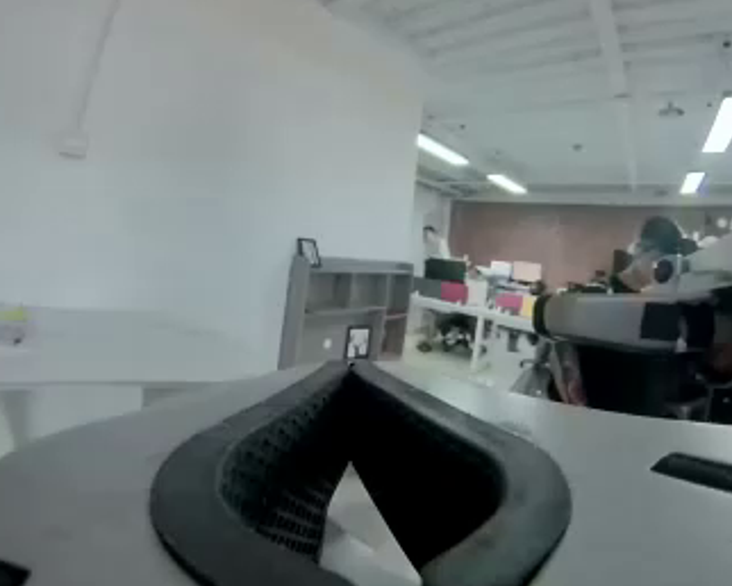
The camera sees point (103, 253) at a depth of 106 cm.
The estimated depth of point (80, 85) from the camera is 82 cm.
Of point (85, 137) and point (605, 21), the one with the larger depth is point (605, 21).
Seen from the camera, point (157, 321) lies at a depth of 117 cm.
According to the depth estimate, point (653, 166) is 341 cm from the camera.
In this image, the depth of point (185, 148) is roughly 117 cm.
